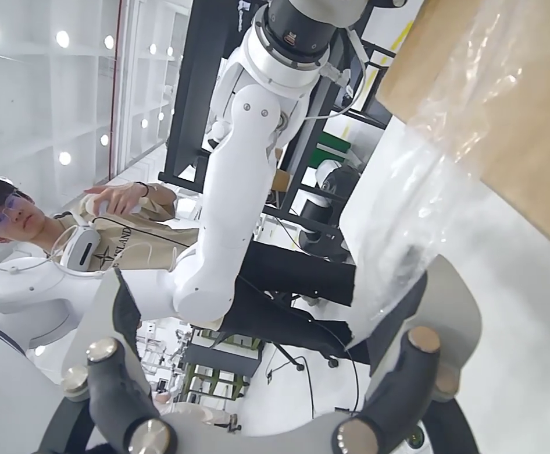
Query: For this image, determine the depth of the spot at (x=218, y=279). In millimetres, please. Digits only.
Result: 439
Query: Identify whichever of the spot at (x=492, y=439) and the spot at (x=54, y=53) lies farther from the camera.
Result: spot at (x=54, y=53)
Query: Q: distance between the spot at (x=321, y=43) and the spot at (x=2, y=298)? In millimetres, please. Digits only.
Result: 520
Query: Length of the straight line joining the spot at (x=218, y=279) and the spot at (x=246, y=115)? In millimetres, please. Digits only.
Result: 254
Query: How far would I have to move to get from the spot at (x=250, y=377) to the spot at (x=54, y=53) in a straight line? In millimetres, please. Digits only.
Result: 4602
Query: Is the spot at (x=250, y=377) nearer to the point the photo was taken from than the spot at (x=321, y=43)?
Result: no
